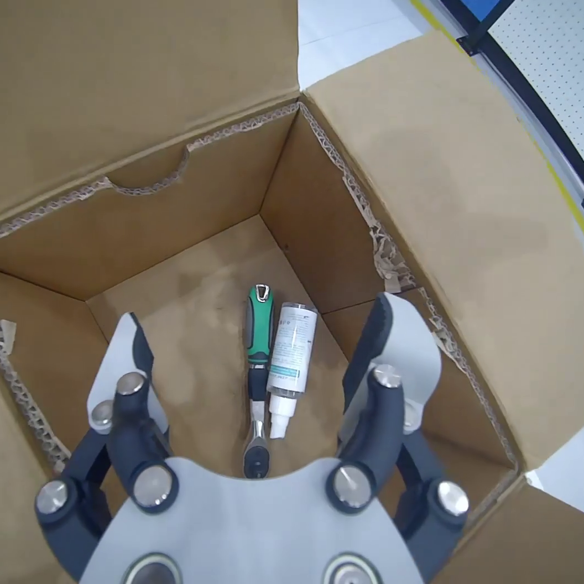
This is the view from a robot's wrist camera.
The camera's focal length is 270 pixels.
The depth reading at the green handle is 29 centimeters.
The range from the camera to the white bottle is 28 centimeters.
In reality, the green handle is 3 centimeters wide.
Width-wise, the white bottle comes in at 4 centimeters.
